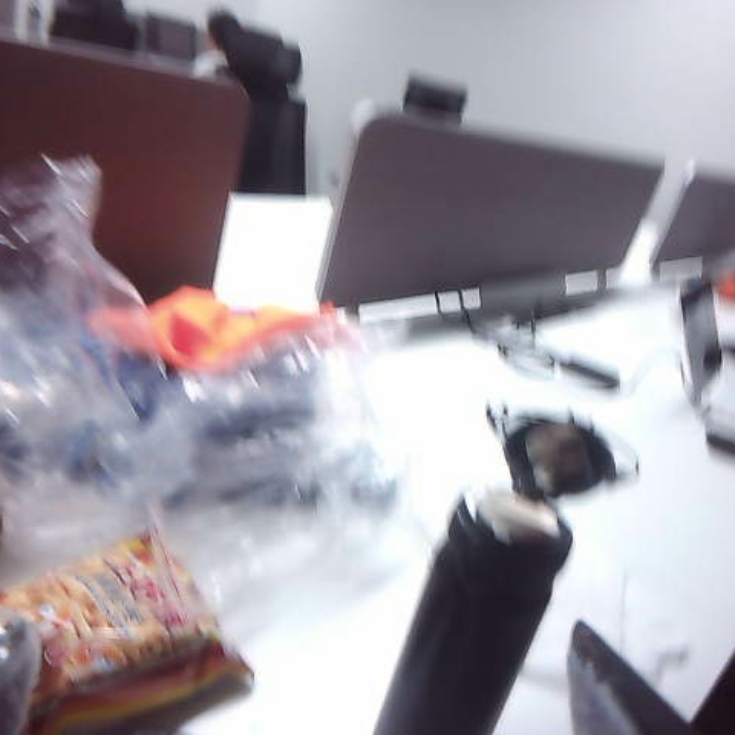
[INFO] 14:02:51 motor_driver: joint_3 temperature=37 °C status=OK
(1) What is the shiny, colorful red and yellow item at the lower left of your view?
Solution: It looks like a packet of snack food.
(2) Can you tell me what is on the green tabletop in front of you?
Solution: The tabletop is actually white, not green, and it has various items on it, including clear plastic and a black cylinder.
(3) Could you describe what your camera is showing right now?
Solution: I see a blurry view of a white table with crinkled clear plastic, a colorful packet, a black cylindrical object and some cables, with dark panels and black chairs behind it.
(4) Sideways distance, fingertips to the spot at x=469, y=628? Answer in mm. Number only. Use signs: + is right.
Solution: 61
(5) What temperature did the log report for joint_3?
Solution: 37 °C
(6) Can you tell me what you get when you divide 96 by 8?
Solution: Dividing 96 by 8 gives 12.
